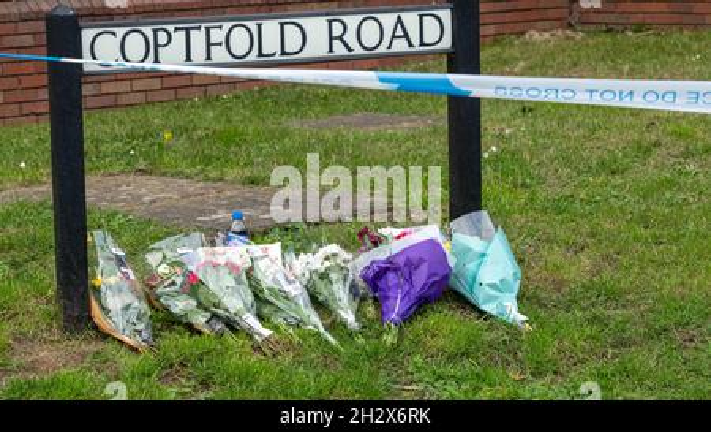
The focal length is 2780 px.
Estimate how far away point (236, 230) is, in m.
11.930
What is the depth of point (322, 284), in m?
10.875
